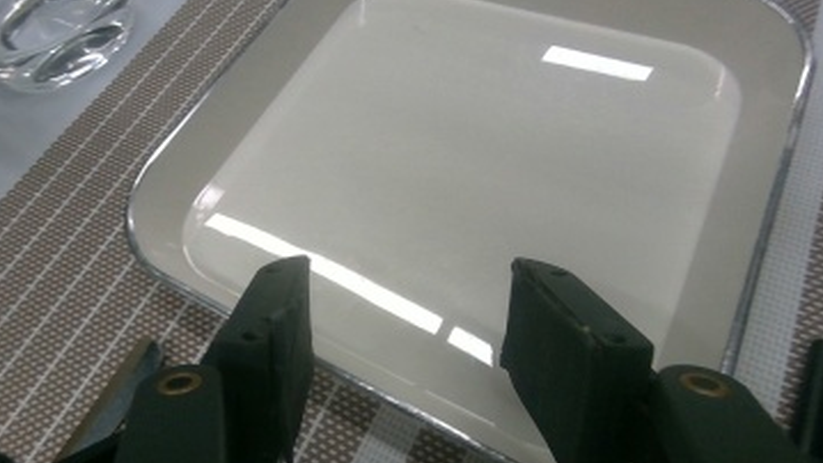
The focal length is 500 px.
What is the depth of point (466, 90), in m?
0.164
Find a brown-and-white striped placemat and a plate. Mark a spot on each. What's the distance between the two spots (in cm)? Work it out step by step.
Brown-and-white striped placemat: at (8, 338), depth ≈ 14.6 cm
Plate: at (441, 129), depth ≈ 15.8 cm
Gap in the image plane ≈ 14.5 cm
Depth gap = 15.8 − 14.6 = 1.2 cm
Total distance = √(gap in the image plane² + depth gap²) = √(14.5² + 1.2²) = 14.5 cm
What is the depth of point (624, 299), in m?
0.125
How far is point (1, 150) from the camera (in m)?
0.185
